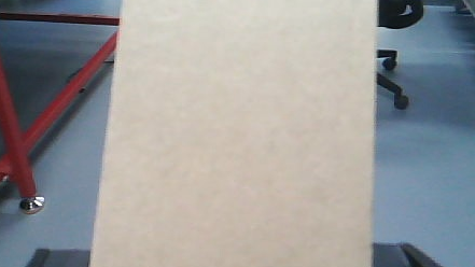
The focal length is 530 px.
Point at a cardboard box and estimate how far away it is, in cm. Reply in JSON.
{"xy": [237, 165], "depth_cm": 8.6}
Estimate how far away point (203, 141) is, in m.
0.09
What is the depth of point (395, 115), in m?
2.13
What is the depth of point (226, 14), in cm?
9.1
